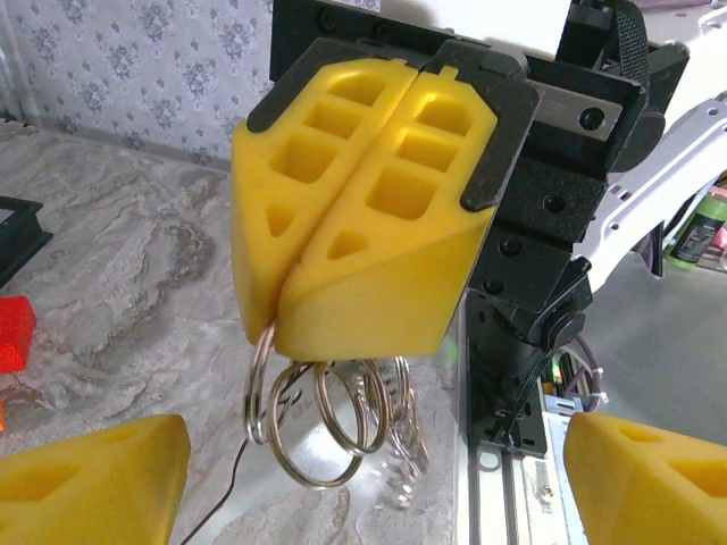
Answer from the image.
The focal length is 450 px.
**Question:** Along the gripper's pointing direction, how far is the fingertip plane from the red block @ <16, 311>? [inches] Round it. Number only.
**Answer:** 10

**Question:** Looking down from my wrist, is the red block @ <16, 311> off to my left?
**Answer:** yep

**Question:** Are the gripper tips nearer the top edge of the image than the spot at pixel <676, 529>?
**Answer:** yep

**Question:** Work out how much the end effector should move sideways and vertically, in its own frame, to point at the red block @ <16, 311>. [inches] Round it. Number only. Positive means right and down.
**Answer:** [-12, 5]

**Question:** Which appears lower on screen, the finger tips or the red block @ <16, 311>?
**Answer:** the finger tips

